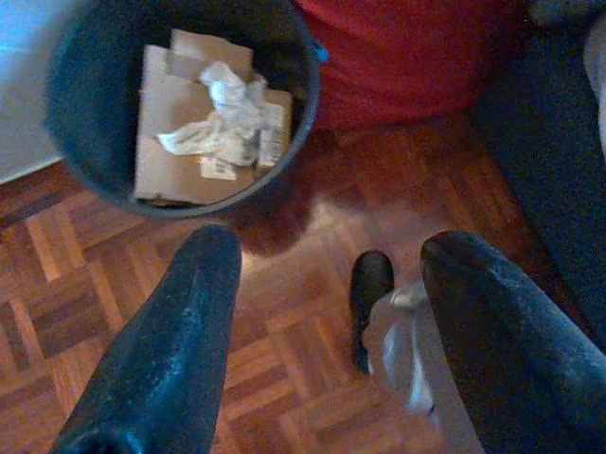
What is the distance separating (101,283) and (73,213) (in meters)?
0.140

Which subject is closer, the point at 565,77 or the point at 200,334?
the point at 200,334

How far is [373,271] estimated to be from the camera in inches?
24.39

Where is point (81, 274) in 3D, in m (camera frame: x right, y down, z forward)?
(-0.389, 0.087, 0.677)

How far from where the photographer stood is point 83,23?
43.0cm

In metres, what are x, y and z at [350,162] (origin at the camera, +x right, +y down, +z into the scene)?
(0.087, -0.113, 0.678)

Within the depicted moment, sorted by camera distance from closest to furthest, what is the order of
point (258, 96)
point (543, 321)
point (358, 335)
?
point (543, 321), point (258, 96), point (358, 335)

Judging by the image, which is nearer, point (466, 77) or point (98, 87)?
point (98, 87)

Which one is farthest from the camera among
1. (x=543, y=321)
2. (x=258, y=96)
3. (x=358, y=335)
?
(x=358, y=335)

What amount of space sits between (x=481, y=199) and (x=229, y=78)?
0.460m

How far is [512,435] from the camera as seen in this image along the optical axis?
65 mm

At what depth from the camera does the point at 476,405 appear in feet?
0.252

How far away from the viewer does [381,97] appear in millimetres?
585

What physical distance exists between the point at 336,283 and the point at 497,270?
22.98 inches

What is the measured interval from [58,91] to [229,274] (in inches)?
17.80

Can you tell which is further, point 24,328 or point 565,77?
point 24,328

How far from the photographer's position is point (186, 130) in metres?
0.540

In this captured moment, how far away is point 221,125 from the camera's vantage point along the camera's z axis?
533 millimetres

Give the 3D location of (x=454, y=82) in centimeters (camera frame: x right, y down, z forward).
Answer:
(24.0, -22.3, 59.1)

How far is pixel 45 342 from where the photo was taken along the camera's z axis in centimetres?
66.6

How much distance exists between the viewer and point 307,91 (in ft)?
1.359

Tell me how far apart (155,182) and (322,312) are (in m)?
0.336

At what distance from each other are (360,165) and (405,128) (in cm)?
10.8
